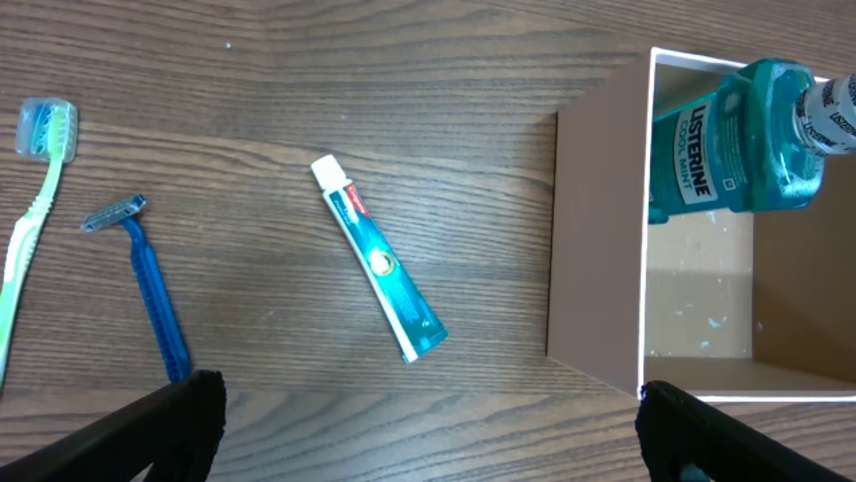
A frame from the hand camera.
the blue mouthwash bottle at (741, 142) horizontal side vs hand:
Right.
claw tip to the toothpaste tube at (420, 332) distance:
0.196 m.
claw alignment to the green-and-white toothbrush at (46, 135):
Left: 0.219 m; up: 0.019 m.
the blue razor at (121, 213) L/R of the jaws:
Left.
remaining stroke from fingertips to the blue mouthwash bottle at (741, 142):
0.144 m.
tool tip to the green-and-white toothbrush at (46, 135) along axis:
0.176 m.
